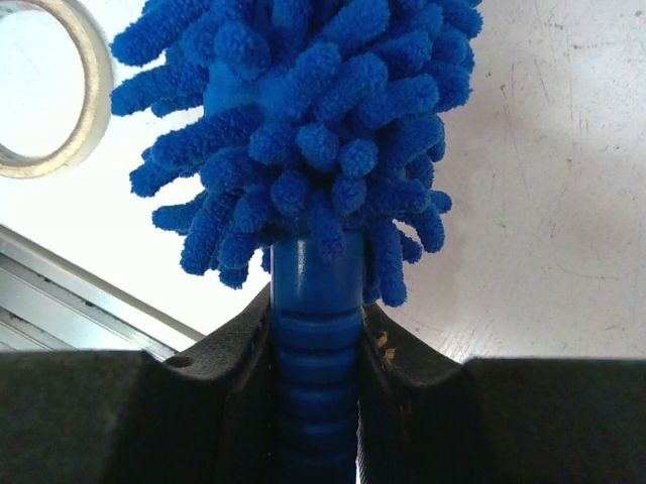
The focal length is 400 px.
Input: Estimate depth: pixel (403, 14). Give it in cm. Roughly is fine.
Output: 9
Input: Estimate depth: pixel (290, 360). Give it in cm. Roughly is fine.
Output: 10
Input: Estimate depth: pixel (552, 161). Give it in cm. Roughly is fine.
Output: 17
